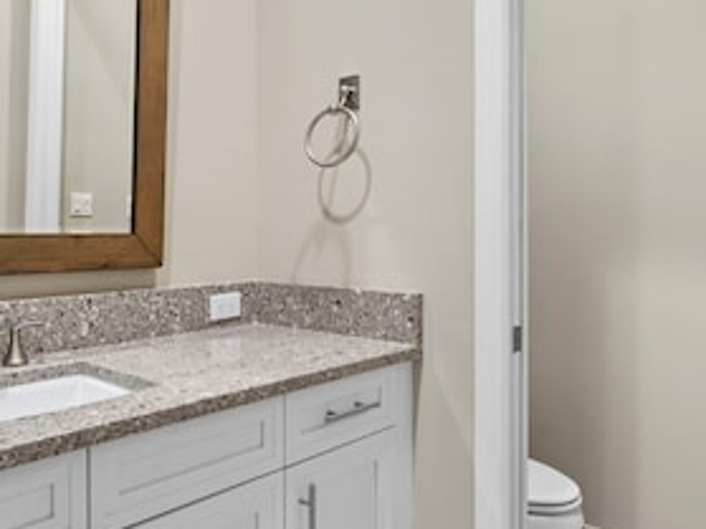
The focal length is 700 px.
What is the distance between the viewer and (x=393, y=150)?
168 cm

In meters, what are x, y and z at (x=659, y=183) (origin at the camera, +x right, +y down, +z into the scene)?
(0.93, -0.26, 2.26)

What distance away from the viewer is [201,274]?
1.85 meters

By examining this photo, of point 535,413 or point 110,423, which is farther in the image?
point 535,413

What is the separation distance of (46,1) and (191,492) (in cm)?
109

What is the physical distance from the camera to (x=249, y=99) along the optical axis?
6.39 feet

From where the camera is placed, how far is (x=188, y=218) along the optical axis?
181cm

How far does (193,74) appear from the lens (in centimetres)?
181

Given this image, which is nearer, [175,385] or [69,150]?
[175,385]

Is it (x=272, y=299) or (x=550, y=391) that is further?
(x=550, y=391)

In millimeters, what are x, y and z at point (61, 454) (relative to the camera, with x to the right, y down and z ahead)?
(-409, 263, 954)

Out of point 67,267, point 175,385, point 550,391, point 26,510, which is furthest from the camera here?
point 550,391

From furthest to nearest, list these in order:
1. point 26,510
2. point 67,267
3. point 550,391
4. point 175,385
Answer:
point 550,391 > point 67,267 > point 175,385 > point 26,510

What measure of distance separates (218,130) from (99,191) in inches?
16.1

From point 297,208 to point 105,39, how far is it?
65cm

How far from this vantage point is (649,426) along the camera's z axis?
2.33 metres

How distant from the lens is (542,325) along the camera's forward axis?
2.52 metres

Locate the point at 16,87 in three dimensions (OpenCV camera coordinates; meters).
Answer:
(-0.73, -0.38, 1.43)

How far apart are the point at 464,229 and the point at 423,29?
47cm

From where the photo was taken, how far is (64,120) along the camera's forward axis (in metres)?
1.53

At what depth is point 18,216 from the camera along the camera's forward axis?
57.0 inches

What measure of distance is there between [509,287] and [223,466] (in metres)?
0.70

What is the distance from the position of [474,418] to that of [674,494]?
1.06 metres
